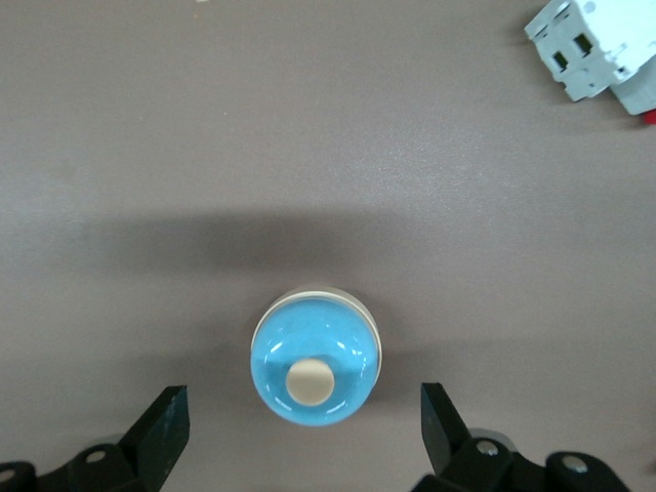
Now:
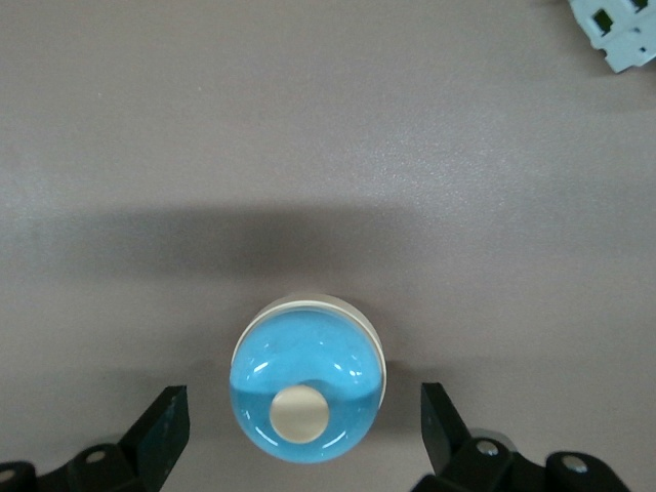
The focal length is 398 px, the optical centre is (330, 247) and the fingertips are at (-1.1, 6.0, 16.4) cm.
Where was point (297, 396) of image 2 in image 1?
[309, 366]
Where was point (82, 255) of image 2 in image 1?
[124, 253]
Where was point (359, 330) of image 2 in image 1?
[359, 316]
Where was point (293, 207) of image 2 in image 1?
[303, 213]
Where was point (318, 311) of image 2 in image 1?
[324, 299]
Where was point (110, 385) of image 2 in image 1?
[146, 364]
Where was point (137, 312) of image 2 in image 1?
[170, 301]
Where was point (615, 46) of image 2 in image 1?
[571, 81]
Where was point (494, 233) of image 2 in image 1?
[473, 235]
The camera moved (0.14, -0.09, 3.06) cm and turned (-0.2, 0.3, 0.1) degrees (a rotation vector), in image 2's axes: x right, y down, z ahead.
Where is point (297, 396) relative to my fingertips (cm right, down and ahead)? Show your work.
In image 1: (309, 366)
Lens distortion: small
Corrected for the turn = (309, 366) rotated by (0.2, -0.3, -0.1) degrees = (307, 365)
Shift in y = 365 - 396 = -31 px
Pixels from centre = 365 - 247 = 118 px
Depth = (focal length * move down - pixels from centre * move ahead) / shift = (398 * (-0.09) - 118 * 3.06) / (-31) = (-35.82 - 361.08) / (-31) = -396.9 / (-31) = 12.8 cm
Right of the camera = (x - centre x) * depth / focal length = (297 - 330) * 12.8 / 398 = -1.1 cm
Down from the camera = (y - centre y) * depth / focal length = (396 - 247) * 12.8 / 398 = 4.8 cm
Offset = (right, down, depth) - fingertips = (-1.1, 4.8, 12.8) - (-1.1, 6.0, 16.4) = (0.0, -1.2, -3.6) cm
Between the fingers? maybe
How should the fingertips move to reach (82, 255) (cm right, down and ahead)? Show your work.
In image 1: (124, 253)
Lens distortion: small
Corrected for the turn = (124, 253) rotated by (0.2, -0.3, -0.1) degrees = (121, 252)
Shift in x = 121 - 82 = 39 px
Pixels from centre = 121 - 330 = -209 px
Depth = (focal length * move right - pixels from centre * move ahead) / shift = (398 * 0.14 - (-209) * 3.06) / 39 = (55.72 - (-639.54)) / 39 = 695.26 / 39 = 17.8 cm
Right of the camera = (x - centre x) * depth / focal length = (82 - 330) * 17.8 / 398 = -11.1 cm
Down from the camera = (y - centre y) * depth / focal length = (255 - 247) * 17.8 / 398 = 0.4 cm
Offset = (right, down, depth) - fingertips = (-11.1, 0.4, 17.8) - (-1.1, 6.0, 16.4) = (-10.0, -5.6, 1.4) cm
Between the fingers? no
